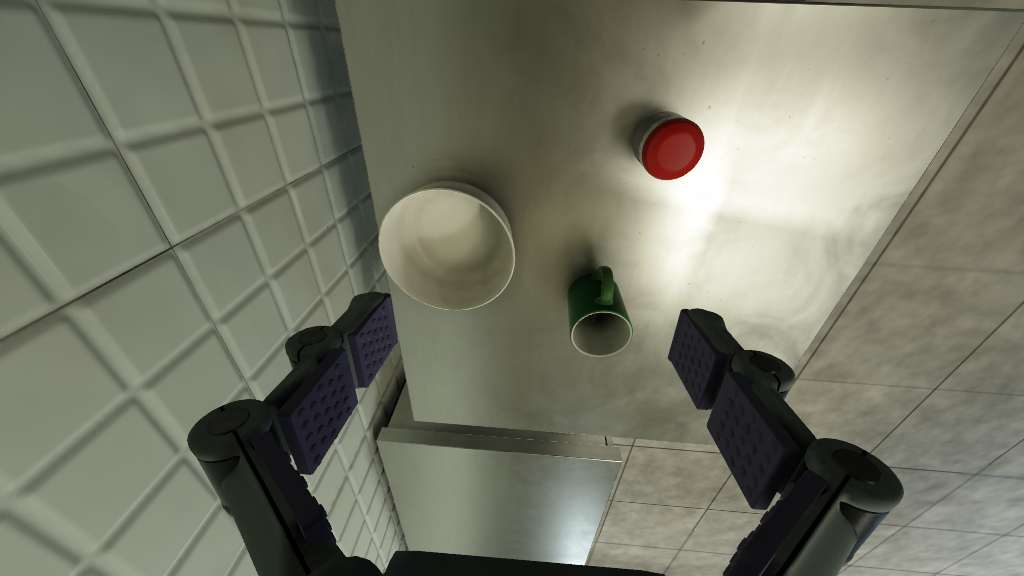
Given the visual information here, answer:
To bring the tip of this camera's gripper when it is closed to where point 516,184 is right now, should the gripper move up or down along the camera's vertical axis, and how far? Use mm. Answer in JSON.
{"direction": "up", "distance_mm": 146}

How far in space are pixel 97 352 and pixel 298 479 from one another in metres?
0.40

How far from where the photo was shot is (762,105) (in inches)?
15.50

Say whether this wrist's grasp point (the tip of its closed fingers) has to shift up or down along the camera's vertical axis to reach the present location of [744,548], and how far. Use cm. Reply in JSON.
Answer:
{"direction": "down", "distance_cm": 3.0}

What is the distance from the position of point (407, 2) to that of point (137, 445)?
0.51 metres

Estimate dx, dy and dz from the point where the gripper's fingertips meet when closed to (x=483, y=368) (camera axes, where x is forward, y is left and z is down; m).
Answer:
(0.511, 0.059, 0.131)

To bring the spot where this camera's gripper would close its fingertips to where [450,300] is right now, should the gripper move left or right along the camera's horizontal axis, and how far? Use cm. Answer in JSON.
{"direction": "left", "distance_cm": 9.3}

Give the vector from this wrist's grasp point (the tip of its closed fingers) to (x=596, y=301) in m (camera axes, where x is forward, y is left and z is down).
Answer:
(0.318, -0.099, 0.003)

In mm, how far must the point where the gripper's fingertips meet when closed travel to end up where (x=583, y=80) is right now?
355

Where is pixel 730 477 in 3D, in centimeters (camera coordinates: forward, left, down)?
(208.7, -126.2, 109.5)

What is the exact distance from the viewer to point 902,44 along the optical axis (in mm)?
357

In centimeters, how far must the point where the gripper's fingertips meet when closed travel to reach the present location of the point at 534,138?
34.8

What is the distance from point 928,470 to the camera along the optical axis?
192.6 centimetres

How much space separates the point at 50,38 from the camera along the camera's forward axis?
26.5 cm

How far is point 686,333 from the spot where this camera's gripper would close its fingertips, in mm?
55

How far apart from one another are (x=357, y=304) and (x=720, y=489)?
2.70m

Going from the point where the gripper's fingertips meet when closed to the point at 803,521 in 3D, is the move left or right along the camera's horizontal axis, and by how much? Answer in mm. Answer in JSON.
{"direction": "right", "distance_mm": 44}

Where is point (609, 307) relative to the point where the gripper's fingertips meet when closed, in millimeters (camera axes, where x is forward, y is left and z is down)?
(310, -113, 10)

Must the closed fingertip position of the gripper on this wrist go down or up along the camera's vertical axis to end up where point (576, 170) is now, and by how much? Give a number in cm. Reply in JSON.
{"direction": "up", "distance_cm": 15.9}

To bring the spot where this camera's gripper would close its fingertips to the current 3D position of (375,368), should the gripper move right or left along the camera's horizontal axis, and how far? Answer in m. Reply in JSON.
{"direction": "left", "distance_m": 0.055}
